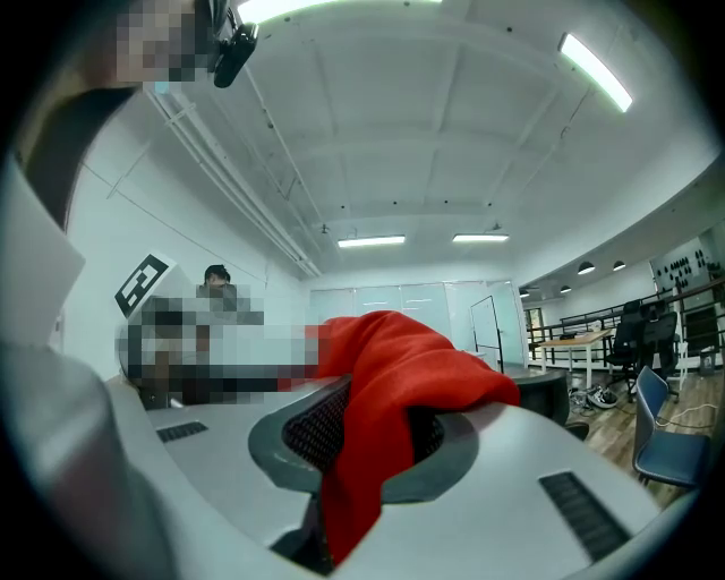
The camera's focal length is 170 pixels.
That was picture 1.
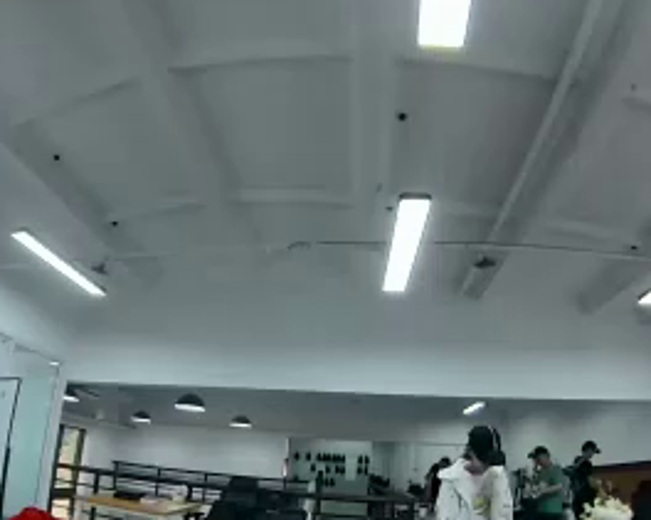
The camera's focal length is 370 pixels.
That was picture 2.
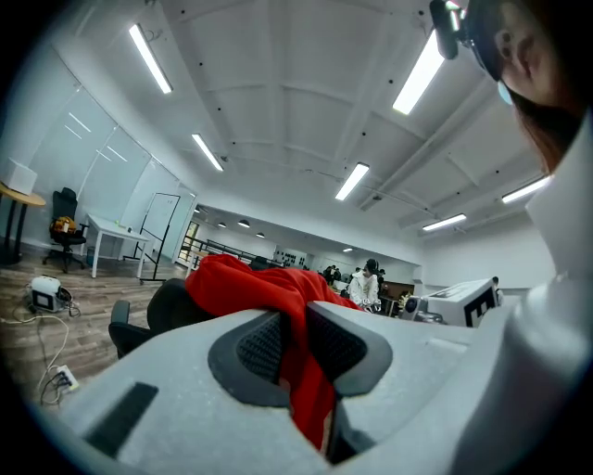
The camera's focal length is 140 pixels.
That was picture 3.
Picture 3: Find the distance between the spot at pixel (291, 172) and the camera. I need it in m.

3.89

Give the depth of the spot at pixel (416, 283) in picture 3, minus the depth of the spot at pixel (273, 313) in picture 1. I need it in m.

1.24

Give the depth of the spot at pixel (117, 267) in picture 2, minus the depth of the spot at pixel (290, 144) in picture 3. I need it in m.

1.51

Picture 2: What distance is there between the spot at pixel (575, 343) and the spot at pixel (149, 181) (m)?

5.23

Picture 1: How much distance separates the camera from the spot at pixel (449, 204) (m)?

3.23

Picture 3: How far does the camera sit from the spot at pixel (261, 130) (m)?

2.74

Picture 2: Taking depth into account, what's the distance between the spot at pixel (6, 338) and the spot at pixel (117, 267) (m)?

1.66

